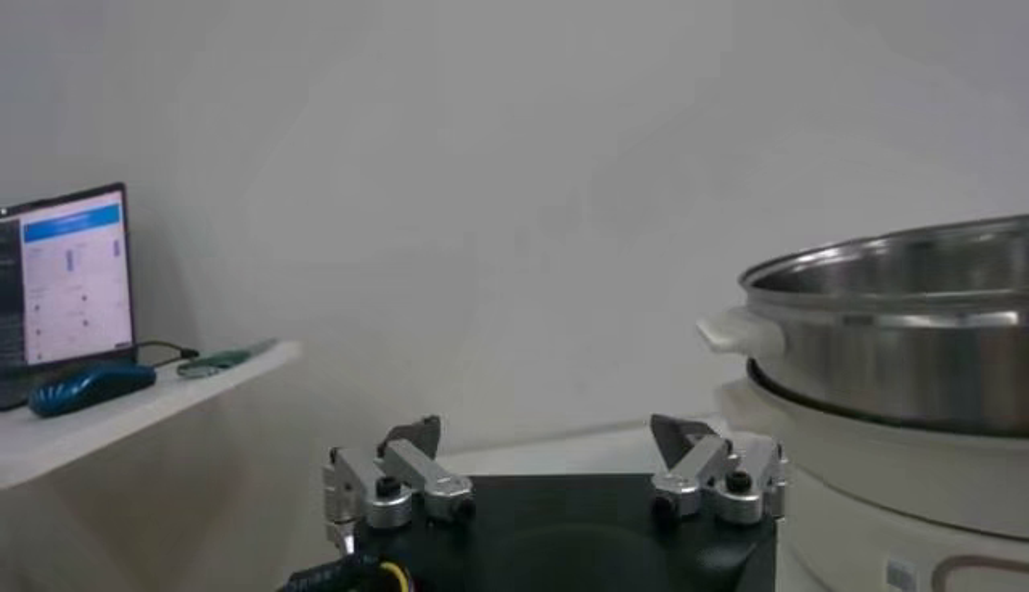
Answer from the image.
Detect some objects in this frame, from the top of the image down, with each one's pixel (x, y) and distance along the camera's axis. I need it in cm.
black laptop: [66, 291]; 72.1 cm
stainless steel steamer pot: [928, 327]; 25.7 cm
blue computer mouse: [98, 383]; 47.2 cm
white electric cooker: [870, 505]; 30.8 cm

